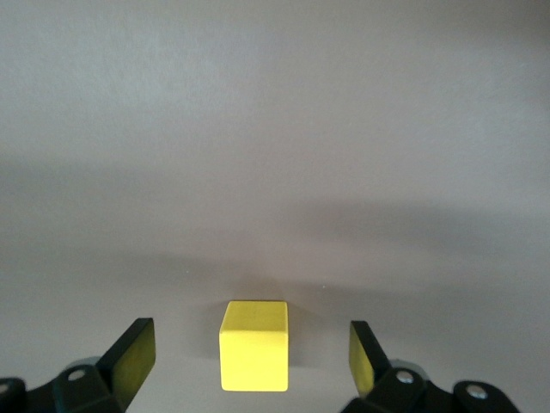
Q: How wide is the small yellow block, so I know how far to open the claw?
A: Approximately 4.8 cm.
Q: camera to the small yellow block distance pls
A: Estimated at 24.4 cm.
